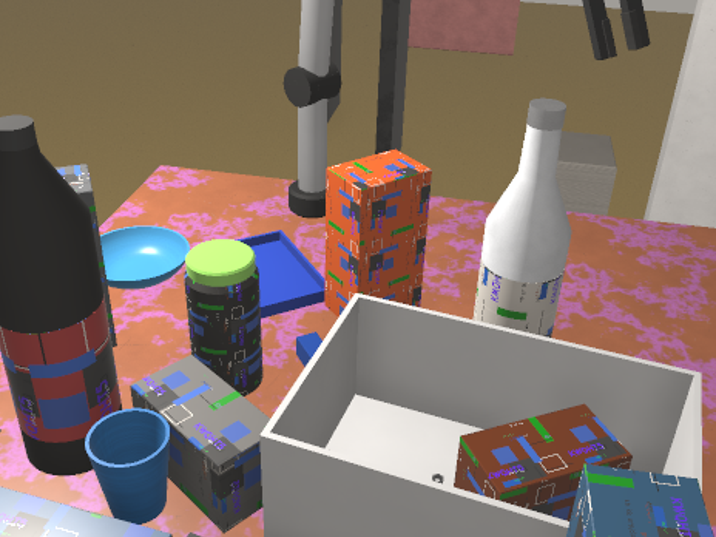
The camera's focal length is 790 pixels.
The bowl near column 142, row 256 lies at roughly 99.5 cm from the camera.
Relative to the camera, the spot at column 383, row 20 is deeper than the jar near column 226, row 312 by 161.0 cm.
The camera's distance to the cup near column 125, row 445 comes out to 66.5 cm.
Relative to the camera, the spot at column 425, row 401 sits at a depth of 76.3 cm.
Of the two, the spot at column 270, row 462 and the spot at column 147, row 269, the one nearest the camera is the spot at column 270, row 462.
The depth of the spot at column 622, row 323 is 91.3 cm.
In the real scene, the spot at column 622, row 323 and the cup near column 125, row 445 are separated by 56.3 cm, point to point.
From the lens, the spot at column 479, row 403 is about 74.1 cm away.
